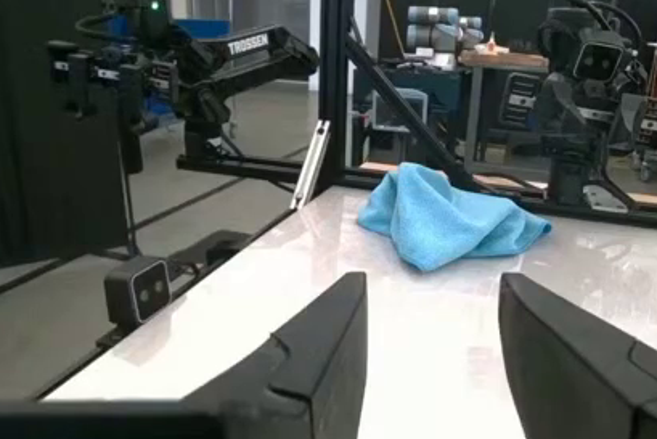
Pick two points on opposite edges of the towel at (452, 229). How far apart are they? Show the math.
Actual size: about 19.1 cm
Endpoints: (370, 198), (514, 253)
Size in the image = sqrt((514 - 370)^2 + (253 - 198)^2) = 154 px
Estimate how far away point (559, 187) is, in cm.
75.2
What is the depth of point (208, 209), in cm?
301.8
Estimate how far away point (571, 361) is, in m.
0.073
